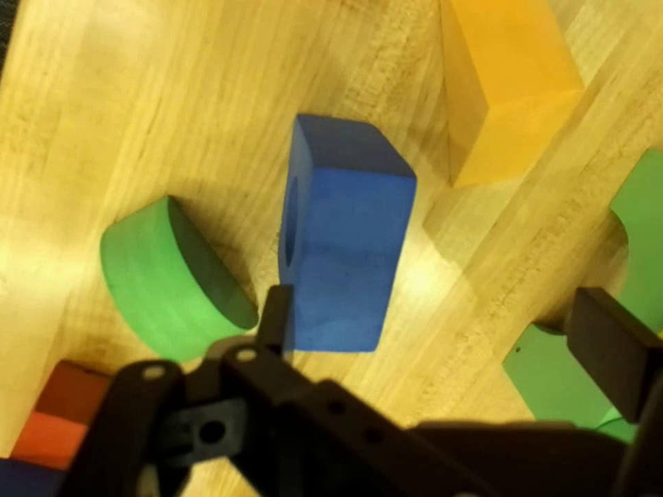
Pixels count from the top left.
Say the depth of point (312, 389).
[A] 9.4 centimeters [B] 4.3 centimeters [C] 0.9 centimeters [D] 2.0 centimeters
A
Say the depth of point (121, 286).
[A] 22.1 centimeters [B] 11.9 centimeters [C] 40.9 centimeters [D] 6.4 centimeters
A
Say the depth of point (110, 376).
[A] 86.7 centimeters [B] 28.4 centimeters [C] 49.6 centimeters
B
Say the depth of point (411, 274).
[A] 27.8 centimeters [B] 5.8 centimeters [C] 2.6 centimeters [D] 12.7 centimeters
A
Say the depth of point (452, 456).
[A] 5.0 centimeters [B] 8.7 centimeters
B
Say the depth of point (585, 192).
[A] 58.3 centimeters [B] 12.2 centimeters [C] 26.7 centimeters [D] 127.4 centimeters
C
